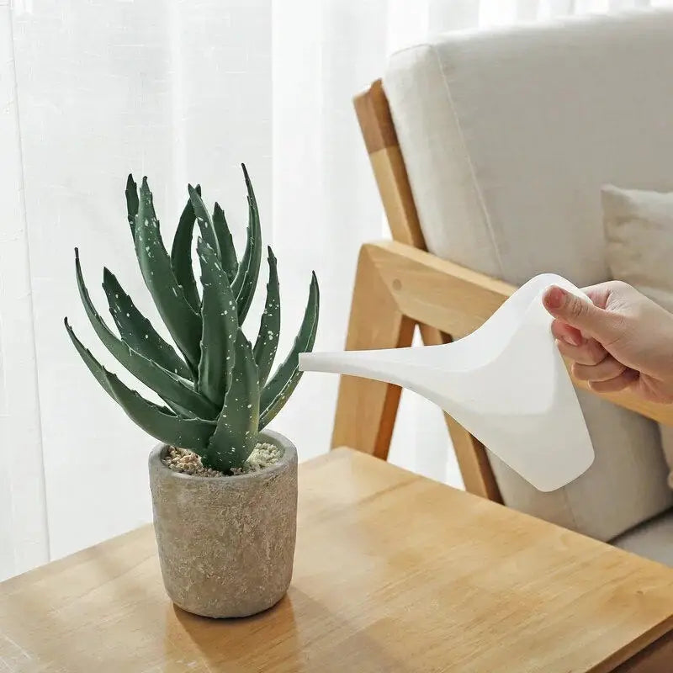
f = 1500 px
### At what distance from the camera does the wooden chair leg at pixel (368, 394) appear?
1.44 metres

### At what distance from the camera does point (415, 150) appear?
1.35 metres

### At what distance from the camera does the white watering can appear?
1.02 metres

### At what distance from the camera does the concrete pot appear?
1.03 metres

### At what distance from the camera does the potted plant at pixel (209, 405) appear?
1.04 metres

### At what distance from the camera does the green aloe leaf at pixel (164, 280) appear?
1.02 metres

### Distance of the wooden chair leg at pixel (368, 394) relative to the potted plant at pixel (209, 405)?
0.42 metres

